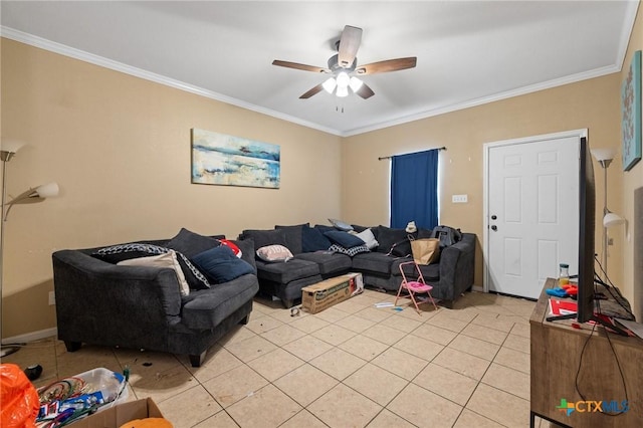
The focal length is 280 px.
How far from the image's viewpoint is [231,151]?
3.79 metres

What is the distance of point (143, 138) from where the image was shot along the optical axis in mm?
3062

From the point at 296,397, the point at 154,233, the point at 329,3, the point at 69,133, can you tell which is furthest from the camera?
the point at 154,233

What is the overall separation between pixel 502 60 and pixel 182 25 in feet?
10.0

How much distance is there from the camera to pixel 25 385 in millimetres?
1068

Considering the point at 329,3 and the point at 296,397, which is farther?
the point at 329,3

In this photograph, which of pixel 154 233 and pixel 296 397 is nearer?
pixel 296 397

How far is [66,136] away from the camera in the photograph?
8.54ft

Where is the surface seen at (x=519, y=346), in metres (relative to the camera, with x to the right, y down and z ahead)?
(1.67, 1.11, 2.32)

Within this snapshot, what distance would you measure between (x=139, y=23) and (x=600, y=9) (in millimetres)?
3620

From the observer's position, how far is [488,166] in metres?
3.76

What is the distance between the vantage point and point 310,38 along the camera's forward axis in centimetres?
244

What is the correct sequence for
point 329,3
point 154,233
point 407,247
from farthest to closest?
point 407,247 → point 154,233 → point 329,3

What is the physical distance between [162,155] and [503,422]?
3781mm

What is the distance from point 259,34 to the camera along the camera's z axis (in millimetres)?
2398

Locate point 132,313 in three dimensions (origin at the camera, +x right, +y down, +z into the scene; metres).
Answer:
(-1.38, 0.73, 2.00)

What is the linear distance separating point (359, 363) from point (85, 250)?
2518 millimetres

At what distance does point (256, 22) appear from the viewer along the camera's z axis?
7.37ft

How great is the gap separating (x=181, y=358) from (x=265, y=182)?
2.60 meters

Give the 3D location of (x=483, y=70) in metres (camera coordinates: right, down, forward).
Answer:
(1.78, -1.57, 3.02)

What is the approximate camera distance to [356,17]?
217 centimetres

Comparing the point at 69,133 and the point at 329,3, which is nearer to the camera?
the point at 329,3

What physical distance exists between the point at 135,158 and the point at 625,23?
4655mm
